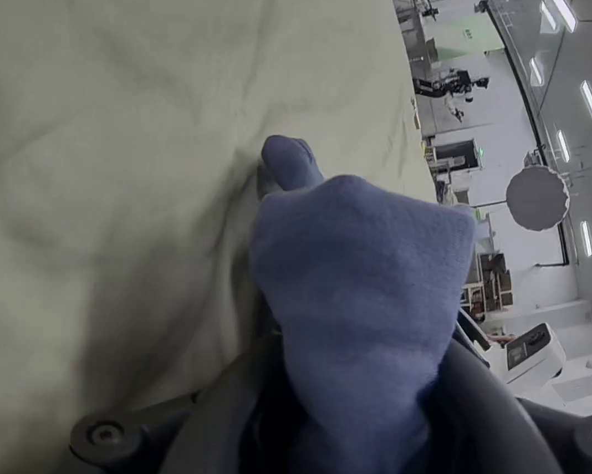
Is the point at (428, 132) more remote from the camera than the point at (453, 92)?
Yes.
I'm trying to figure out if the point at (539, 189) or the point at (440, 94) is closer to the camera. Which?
point at (539, 189)
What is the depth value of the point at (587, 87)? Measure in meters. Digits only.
4.63
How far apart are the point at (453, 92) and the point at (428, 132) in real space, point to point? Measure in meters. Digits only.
0.90
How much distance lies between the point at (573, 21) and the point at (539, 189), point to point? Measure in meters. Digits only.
3.21
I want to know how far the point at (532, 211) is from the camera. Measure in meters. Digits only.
3.00
